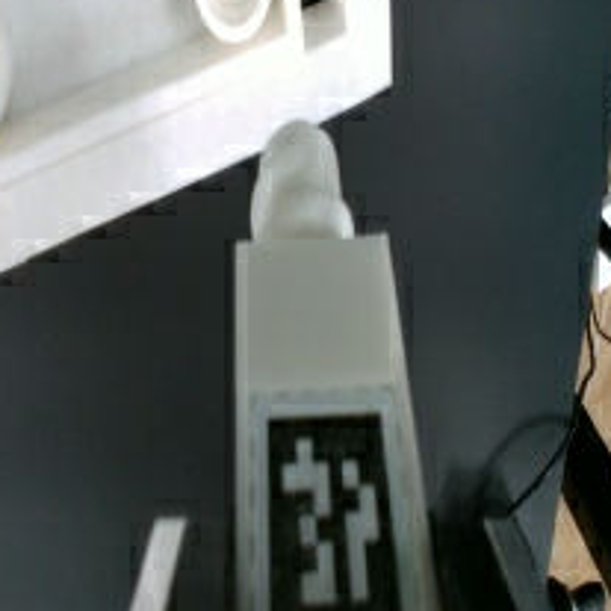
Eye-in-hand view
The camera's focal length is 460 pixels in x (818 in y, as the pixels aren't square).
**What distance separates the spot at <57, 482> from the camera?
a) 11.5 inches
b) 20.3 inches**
a) 11.5 inches

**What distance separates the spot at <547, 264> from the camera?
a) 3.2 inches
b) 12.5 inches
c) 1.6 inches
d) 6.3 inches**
b) 12.5 inches

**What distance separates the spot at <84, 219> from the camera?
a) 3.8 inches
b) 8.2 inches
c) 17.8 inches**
b) 8.2 inches

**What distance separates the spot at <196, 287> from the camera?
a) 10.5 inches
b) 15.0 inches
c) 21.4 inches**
a) 10.5 inches

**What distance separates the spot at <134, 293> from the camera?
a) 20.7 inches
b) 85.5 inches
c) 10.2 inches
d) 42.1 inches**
c) 10.2 inches

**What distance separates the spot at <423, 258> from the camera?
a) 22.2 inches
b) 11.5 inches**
b) 11.5 inches

